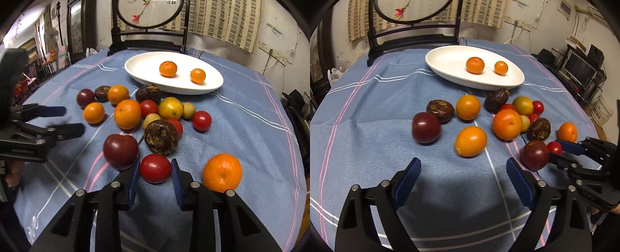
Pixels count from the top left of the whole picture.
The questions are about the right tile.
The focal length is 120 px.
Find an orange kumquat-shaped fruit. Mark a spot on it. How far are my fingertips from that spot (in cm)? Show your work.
Where the fingertips would meet: pixel (463, 158), depth ≈ 13.1 cm
Orange kumquat-shaped fruit: pixel (471, 140), depth ≈ 12.8 cm
Forward = object depth − fingertip depth = 12.8 − 13.1 = -0.3 cm
Right of the fingertips ≈ 0.9 cm
Down from the fingertips ≈ -2.0 cm
Straight-line distance = √(forward² + right² + down²) = √((-0.3)² + 0.9² + (-2.0)²) = 2.2 cm
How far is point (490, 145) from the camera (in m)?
0.16
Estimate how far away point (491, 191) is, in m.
0.12
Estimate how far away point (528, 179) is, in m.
0.07
